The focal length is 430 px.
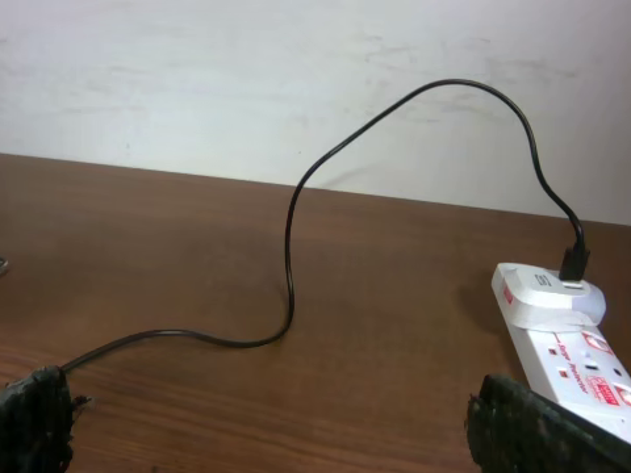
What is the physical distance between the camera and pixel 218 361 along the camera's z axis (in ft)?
1.049

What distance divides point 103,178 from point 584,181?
65.9cm

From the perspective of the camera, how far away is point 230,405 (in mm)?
288

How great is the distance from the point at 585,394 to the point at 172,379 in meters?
0.281

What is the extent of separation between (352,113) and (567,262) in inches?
12.73

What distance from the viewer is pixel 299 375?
0.319m

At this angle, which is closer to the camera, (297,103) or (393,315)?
(393,315)

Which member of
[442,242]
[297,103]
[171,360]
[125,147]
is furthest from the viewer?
[125,147]

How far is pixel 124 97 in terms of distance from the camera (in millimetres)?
588

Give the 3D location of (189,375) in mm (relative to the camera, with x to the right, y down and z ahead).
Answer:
(-93, 102, 307)

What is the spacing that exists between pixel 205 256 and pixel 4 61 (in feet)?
1.496

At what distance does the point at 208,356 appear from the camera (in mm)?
324

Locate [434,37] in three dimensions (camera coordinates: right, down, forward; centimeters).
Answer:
(14.1, -23.8, 52.2)

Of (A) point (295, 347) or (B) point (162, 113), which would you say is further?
(B) point (162, 113)

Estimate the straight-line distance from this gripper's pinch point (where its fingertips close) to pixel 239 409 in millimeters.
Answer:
213

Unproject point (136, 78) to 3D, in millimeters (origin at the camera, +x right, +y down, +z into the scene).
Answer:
(-251, -222, 574)

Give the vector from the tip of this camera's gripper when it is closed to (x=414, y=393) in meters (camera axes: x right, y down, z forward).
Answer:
(0.080, 0.079, 0.222)

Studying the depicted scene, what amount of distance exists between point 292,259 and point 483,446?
0.365 meters

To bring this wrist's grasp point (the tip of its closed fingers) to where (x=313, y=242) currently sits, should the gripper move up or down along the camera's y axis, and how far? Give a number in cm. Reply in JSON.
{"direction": "up", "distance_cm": 2.8}

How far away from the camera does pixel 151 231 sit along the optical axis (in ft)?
1.570

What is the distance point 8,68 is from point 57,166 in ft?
0.502

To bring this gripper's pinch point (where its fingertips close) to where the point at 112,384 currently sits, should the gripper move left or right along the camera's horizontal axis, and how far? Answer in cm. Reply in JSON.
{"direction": "left", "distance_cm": 13.5}

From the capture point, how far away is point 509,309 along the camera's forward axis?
0.361m

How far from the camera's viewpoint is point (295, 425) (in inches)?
11.08

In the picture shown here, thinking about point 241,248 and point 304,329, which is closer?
point 304,329

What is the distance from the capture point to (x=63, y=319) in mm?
340

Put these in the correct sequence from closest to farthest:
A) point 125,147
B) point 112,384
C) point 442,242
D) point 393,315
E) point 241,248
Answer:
point 112,384 → point 393,315 → point 241,248 → point 442,242 → point 125,147
